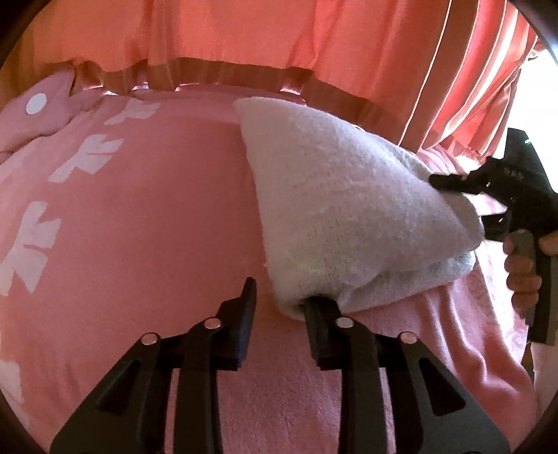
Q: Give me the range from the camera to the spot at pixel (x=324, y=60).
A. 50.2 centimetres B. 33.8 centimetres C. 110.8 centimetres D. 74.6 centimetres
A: B
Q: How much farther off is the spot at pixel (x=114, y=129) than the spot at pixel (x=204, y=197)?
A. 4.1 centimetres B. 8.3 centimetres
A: A
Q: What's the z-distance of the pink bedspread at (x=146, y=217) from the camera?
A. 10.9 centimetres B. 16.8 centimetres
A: B
